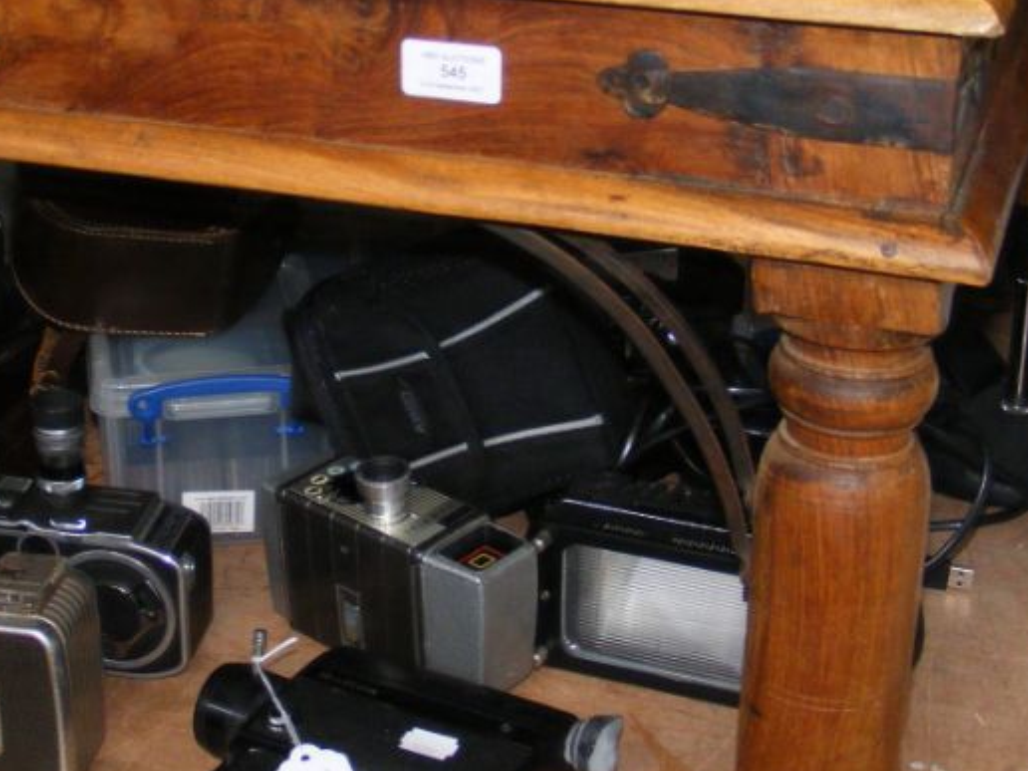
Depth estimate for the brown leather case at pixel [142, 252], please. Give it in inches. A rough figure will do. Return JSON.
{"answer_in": 61}
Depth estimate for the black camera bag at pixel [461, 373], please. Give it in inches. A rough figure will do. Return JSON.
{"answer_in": 59}
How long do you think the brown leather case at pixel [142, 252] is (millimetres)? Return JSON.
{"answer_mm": 142}
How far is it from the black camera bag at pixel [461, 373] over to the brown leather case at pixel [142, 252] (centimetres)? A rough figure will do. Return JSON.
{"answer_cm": 18}
